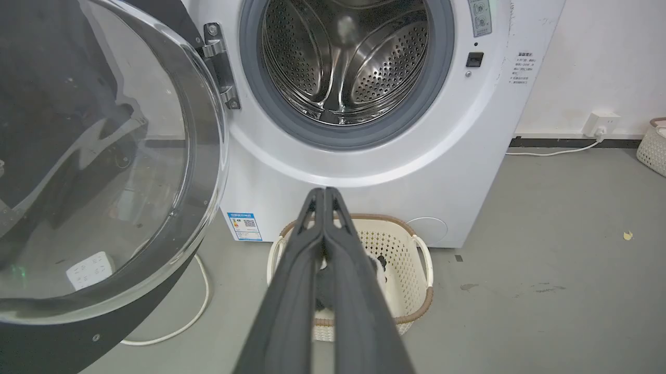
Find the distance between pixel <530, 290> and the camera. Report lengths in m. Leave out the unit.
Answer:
0.582
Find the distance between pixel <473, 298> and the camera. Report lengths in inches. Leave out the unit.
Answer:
22.7
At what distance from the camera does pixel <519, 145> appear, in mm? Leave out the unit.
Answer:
1027
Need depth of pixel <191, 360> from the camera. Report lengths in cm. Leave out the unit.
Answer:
50.7
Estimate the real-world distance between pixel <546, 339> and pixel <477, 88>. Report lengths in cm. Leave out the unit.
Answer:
53.1
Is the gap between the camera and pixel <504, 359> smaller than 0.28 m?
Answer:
No
